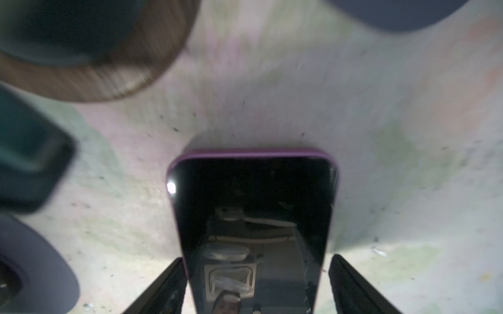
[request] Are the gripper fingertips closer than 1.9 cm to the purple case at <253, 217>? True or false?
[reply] false
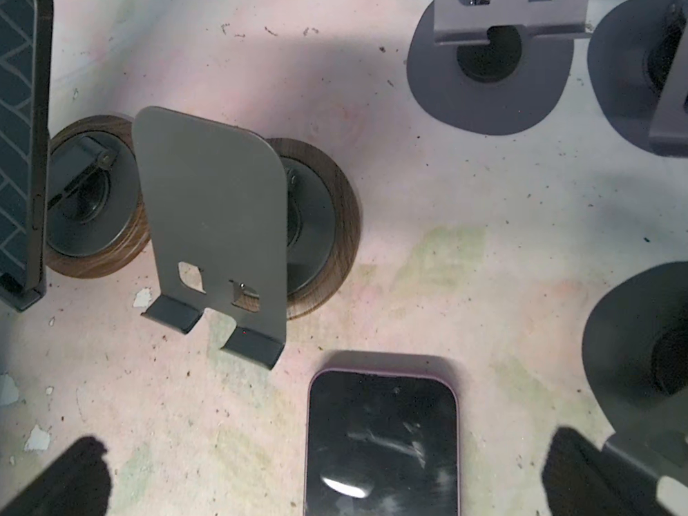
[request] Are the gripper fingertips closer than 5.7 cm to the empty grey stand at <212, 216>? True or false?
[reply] false
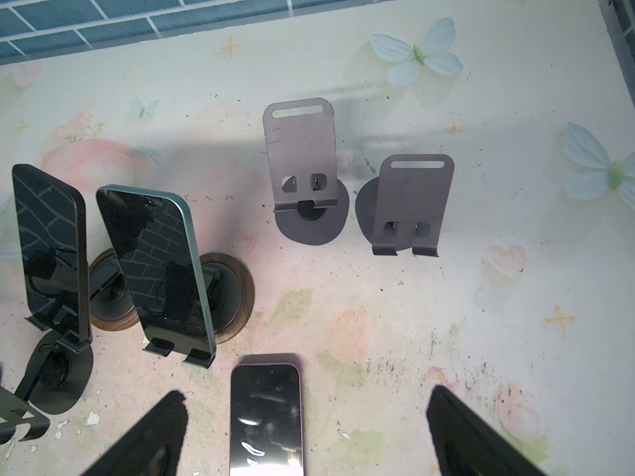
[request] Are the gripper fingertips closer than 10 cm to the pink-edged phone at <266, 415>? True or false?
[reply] false
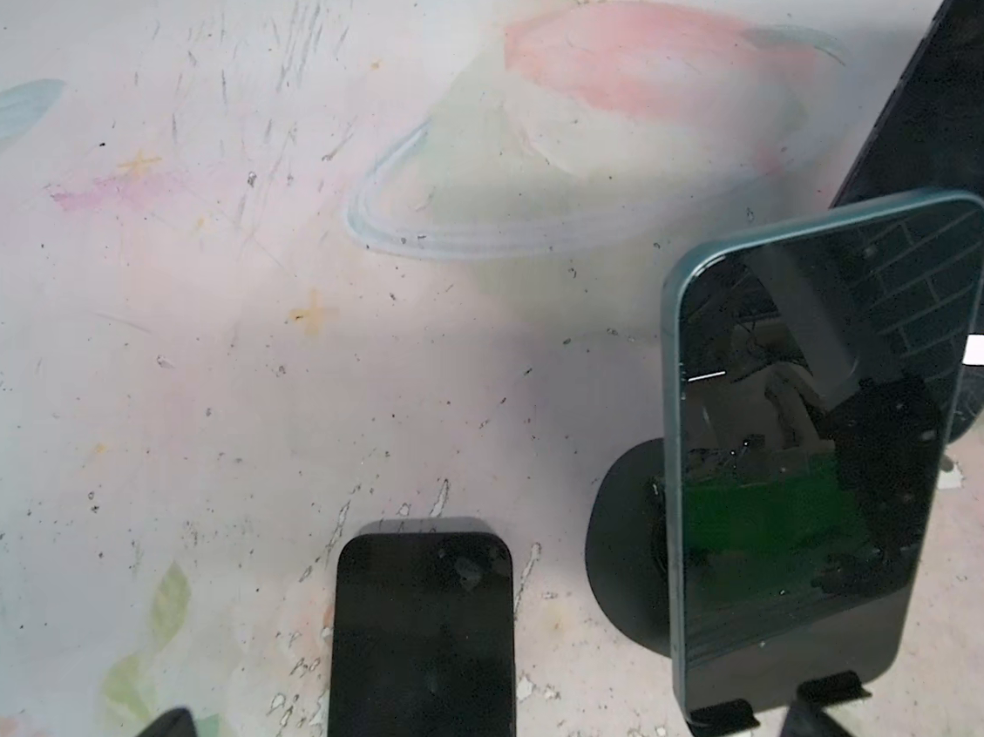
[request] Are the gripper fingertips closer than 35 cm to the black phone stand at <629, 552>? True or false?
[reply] true
